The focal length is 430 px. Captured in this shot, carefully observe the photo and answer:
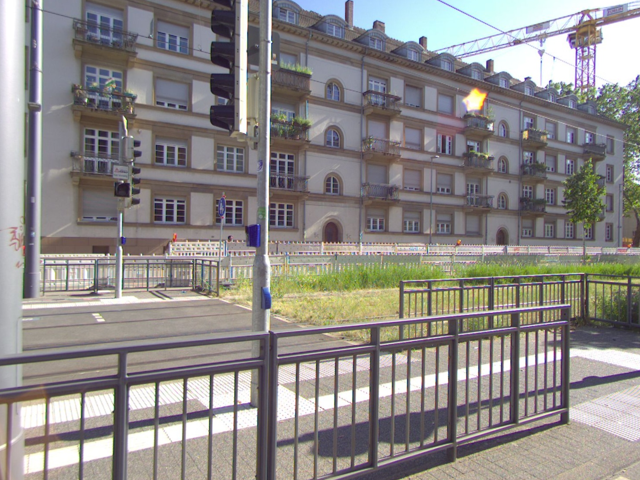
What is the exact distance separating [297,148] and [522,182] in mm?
25233

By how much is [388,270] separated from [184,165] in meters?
14.3

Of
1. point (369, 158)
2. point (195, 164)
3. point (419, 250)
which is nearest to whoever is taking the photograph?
point (419, 250)

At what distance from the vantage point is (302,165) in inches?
1132

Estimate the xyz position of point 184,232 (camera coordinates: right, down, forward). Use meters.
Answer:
(-7.83, -0.45, 24.39)

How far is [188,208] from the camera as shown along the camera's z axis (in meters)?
24.5

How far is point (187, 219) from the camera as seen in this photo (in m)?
24.5

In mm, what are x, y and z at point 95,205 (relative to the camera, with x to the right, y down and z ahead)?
(-11835, -1722, 21961)

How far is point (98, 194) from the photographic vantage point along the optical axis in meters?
22.1

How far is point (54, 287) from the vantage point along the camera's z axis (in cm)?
1312

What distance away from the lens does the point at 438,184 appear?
3630 centimetres

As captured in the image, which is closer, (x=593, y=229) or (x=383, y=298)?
(x=383, y=298)

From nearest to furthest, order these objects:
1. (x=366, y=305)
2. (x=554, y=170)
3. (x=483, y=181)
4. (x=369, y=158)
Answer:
(x=366, y=305)
(x=369, y=158)
(x=483, y=181)
(x=554, y=170)

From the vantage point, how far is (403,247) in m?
21.5

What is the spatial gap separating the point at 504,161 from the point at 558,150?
894cm

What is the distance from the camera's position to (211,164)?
25.3 metres

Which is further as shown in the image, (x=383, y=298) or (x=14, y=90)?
(x=383, y=298)

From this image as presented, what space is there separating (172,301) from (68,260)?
541 cm

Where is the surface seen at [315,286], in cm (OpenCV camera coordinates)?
(-17, 145, 1405)

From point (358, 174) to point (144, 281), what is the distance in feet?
69.7

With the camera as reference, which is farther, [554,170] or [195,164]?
[554,170]

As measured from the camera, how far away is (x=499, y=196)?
4065cm

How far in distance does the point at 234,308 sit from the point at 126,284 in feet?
22.0
